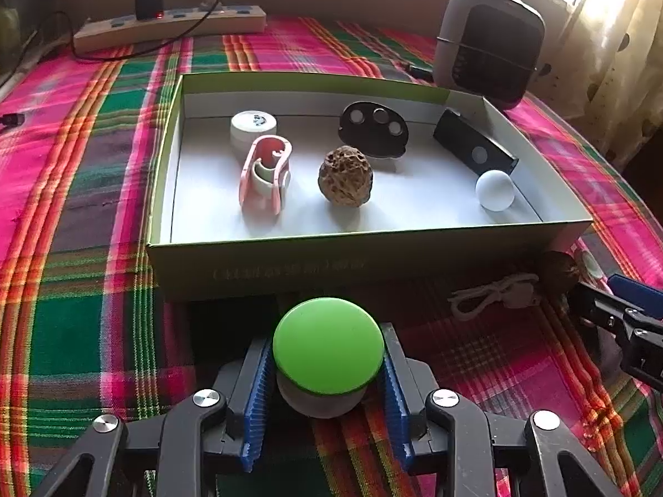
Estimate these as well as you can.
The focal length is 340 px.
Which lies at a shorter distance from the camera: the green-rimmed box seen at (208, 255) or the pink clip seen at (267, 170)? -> The green-rimmed box, I think.
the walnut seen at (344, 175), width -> roughly 27 mm
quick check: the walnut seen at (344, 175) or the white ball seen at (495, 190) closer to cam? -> The walnut is in front.
